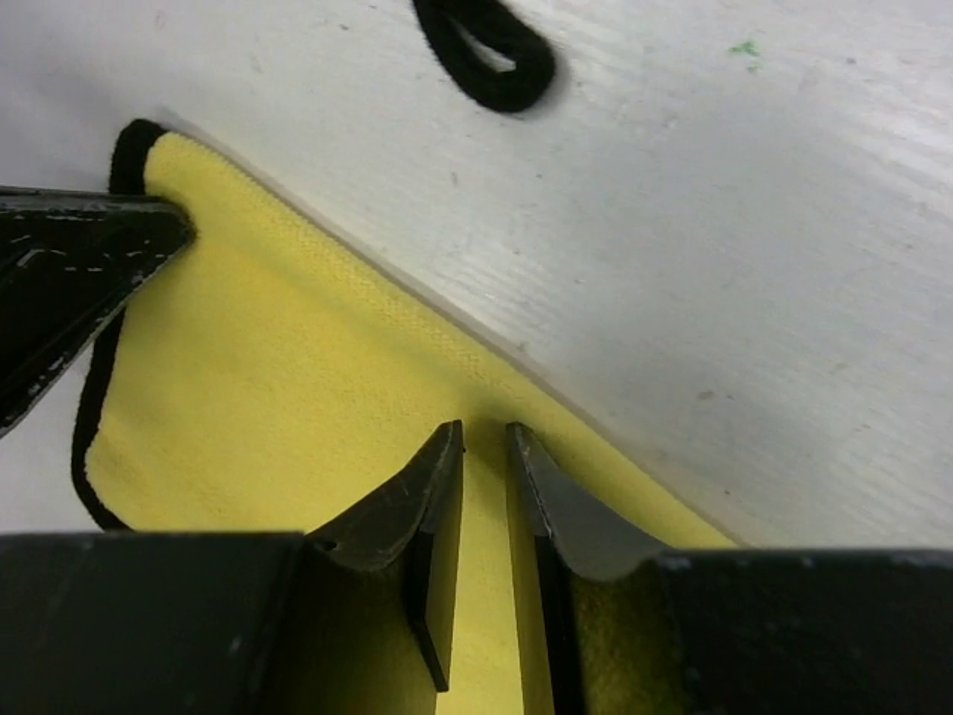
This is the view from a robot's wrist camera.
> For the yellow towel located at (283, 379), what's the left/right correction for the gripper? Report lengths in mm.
60 to the left
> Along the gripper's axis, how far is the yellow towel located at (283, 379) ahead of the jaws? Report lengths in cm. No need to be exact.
3
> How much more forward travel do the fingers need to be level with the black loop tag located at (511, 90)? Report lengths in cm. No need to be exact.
4
